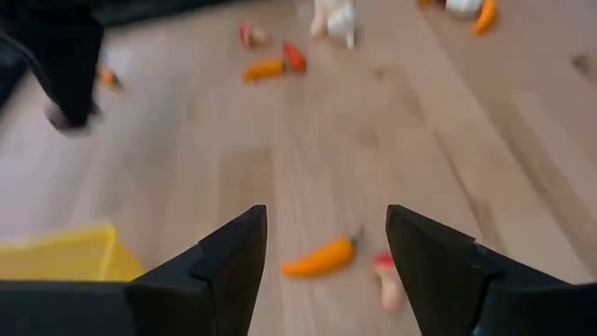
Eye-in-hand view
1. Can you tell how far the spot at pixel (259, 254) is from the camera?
The camera is 9.1 centimeters from the spot at pixel (259, 254).
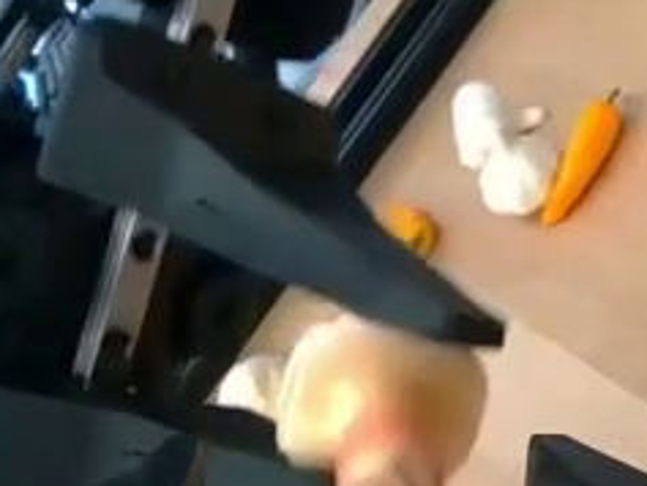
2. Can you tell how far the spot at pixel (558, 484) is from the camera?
The camera is 9.4 centimeters from the spot at pixel (558, 484).
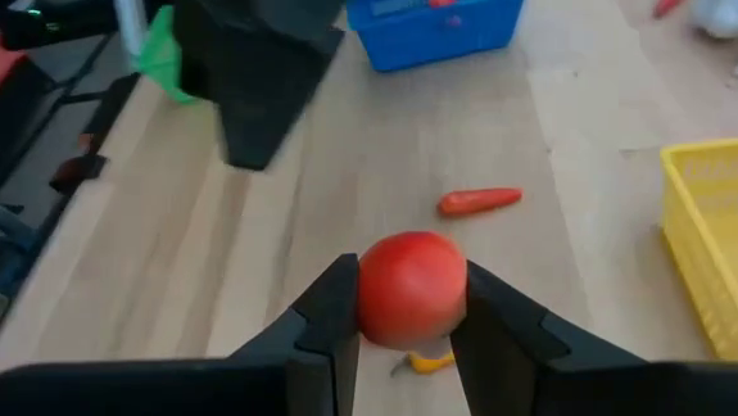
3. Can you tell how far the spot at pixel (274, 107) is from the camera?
The camera is 11.4 centimeters from the spot at pixel (274, 107).
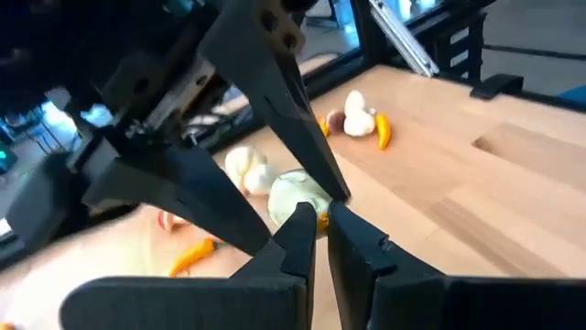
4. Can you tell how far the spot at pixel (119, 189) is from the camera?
The camera is 12.2 centimeters from the spot at pixel (119, 189).
